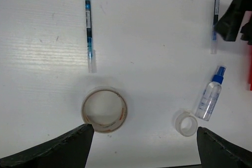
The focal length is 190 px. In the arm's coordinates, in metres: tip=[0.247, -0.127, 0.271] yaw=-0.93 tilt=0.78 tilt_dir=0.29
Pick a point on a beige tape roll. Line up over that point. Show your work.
Beige tape roll: pixel (105, 110)
Spot straight below the gripper: (108, 95)
Offset right in the picture ≈ -0.008 m
Offset up in the picture ≈ -0.030 m
Picture right, in the arm's axes = (cos(yaw), sin(yaw)) = (cos(-0.93), sin(-0.93)) = (0.598, -0.802)
Picture up, in the arm's axes = (-sin(yaw), cos(yaw)) = (0.802, 0.598)
Move = offset right × picture right + offset up × picture up = -0.008 × (0.598, -0.802) + (-0.030) × (0.802, 0.598) = (-0.029, -0.012) m
Goal = tip + move = (0.247, -0.127) + (-0.029, -0.012) = (0.218, -0.139) m
Length of the move = √((-0.029)² + (-0.012)²) = 0.031 m
Lined up before moving (within 0.02 m)? 0.031 ≥ 0.02, so no
